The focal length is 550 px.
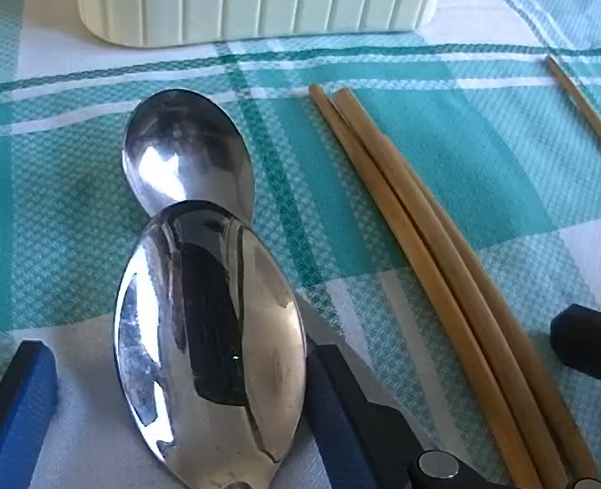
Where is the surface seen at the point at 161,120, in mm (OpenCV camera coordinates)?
(-35, -32, 134)

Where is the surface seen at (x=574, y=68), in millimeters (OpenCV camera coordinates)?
(143, -84, 243)

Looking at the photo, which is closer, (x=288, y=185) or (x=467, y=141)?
(x=288, y=185)

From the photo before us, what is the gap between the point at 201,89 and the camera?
17.9cm

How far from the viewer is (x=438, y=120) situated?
193mm

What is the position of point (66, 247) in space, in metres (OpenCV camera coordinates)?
(-0.061, 0.001, 0.134)

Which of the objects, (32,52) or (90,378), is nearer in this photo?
(90,378)

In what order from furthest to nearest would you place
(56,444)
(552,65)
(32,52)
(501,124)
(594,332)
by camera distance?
(552,65) → (501,124) → (32,52) → (594,332) → (56,444)

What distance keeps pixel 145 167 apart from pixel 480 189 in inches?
4.25

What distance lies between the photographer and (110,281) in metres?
0.130

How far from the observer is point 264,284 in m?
0.113

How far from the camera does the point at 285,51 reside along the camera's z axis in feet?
0.665

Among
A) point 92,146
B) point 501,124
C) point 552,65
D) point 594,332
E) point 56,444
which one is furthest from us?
point 552,65

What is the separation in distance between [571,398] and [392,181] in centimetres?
8.3

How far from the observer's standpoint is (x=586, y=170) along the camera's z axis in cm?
19.6

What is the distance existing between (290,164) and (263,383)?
7.9 cm

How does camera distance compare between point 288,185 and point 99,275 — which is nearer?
point 99,275

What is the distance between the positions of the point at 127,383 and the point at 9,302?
4.3cm

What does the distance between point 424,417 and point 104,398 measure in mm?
75

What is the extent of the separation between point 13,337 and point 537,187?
17.1 cm

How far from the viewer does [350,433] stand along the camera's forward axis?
91 millimetres

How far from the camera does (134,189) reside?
134mm

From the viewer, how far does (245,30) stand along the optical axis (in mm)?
198
